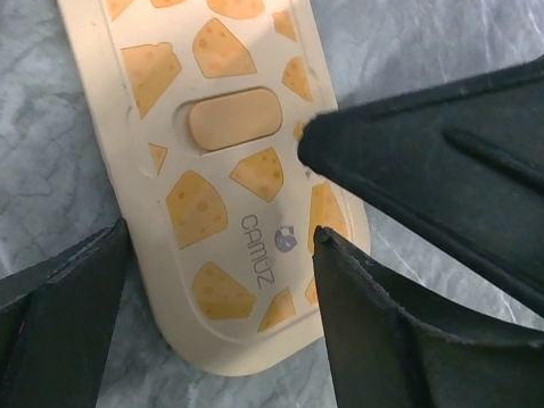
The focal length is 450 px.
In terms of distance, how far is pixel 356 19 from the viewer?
8.52 inches

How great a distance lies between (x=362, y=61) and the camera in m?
0.218

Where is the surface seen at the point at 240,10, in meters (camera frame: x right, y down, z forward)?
(-0.012, -0.075, 0.168)

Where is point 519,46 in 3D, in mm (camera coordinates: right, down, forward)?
(162, -104, 298)

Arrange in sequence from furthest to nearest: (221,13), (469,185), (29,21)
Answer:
(221,13) → (29,21) → (469,185)

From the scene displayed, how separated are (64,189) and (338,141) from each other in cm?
9.0

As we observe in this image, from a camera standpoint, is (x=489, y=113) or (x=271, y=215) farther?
(x=271, y=215)

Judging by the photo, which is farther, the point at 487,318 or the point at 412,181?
the point at 412,181

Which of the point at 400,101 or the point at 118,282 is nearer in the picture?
the point at 400,101

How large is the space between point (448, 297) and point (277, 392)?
4.56 inches

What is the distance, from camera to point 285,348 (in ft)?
0.582

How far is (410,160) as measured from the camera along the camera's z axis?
106 millimetres

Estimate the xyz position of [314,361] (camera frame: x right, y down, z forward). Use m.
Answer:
(0.018, 0.068, 0.197)

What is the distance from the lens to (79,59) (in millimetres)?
137

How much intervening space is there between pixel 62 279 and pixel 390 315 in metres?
0.067

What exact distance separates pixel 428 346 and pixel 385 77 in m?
0.186

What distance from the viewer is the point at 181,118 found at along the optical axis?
15.3 cm

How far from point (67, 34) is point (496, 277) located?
14.1cm

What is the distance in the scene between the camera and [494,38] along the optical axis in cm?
28.3

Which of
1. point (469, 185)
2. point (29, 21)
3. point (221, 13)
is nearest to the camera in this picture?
point (469, 185)

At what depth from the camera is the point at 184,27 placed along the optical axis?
155 mm

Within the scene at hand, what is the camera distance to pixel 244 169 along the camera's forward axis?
167 mm

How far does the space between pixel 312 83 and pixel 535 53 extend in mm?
211
